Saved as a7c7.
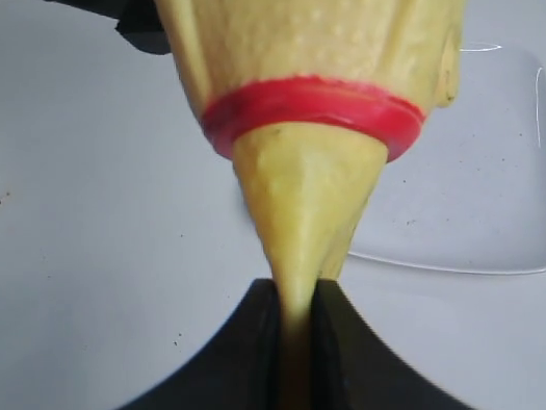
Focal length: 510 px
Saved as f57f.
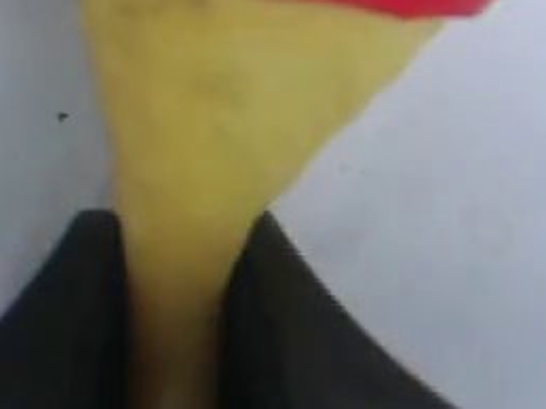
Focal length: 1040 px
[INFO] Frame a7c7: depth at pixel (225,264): 367mm.
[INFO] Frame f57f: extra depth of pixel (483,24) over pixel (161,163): 36mm.
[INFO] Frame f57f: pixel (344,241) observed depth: 153mm.
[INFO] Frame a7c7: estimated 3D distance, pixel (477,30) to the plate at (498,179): 175mm.
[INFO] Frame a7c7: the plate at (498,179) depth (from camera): 403mm.
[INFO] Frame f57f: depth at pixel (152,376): 115mm.
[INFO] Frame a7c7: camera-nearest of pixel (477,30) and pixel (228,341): Pixel (228,341).
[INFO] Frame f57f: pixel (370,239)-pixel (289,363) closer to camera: Pixel (289,363).
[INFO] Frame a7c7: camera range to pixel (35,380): 327mm.
